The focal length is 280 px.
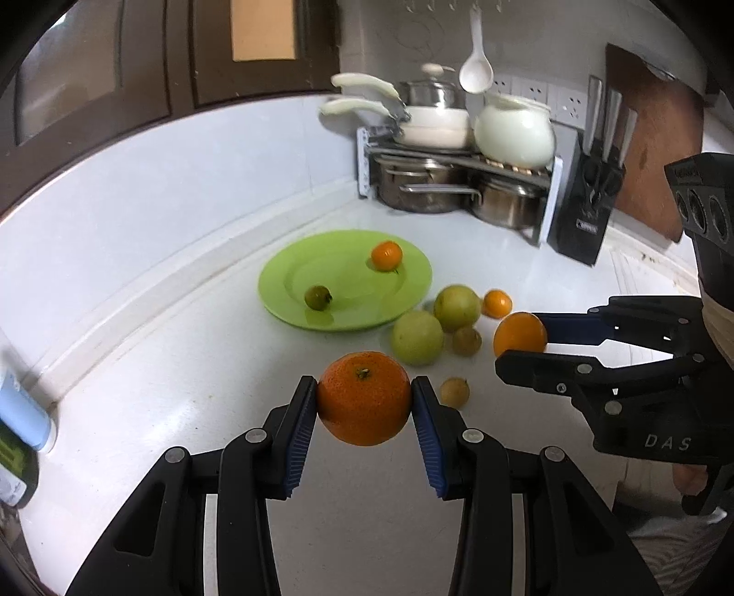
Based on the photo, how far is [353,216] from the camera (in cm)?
53.5

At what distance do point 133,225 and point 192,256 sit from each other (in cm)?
10.9

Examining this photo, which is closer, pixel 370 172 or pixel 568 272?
pixel 568 272

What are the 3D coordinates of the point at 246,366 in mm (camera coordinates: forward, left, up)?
(264, 119, -57)

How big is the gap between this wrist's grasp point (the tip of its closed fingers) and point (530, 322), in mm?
93

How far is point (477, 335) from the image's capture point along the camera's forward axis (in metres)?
0.255

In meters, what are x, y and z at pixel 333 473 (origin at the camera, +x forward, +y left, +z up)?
(0.184, 0.023, -0.121)

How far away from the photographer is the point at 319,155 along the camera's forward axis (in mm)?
485

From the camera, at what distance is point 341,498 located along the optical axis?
169mm

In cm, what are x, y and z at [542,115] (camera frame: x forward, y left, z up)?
(30.9, -29.3, 32.1)

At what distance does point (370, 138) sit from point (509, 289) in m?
0.421

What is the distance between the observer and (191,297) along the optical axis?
0.357 meters

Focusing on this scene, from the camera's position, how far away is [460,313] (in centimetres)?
26.2

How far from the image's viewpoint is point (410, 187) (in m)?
0.451

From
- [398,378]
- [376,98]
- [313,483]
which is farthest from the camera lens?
[376,98]

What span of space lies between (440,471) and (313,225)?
50.3 centimetres

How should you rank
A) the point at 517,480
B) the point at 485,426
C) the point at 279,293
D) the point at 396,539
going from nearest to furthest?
the point at 517,480
the point at 396,539
the point at 485,426
the point at 279,293

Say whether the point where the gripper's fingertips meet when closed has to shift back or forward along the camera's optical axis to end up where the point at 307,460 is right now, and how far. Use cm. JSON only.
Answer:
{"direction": "forward", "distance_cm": 6.1}

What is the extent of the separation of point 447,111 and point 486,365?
45.9 centimetres

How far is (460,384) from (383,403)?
0.438ft

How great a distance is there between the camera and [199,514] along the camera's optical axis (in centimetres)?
5.4

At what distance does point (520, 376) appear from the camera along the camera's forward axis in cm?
11.7

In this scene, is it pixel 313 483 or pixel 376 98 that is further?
pixel 376 98

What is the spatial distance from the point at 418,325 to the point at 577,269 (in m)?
0.365

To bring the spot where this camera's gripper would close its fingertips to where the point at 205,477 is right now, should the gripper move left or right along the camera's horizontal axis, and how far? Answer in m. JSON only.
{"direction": "left", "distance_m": 0.045}

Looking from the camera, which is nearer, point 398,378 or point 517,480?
point 517,480

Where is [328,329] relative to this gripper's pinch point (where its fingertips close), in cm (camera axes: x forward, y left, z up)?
(14.4, 3.5, 1.6)
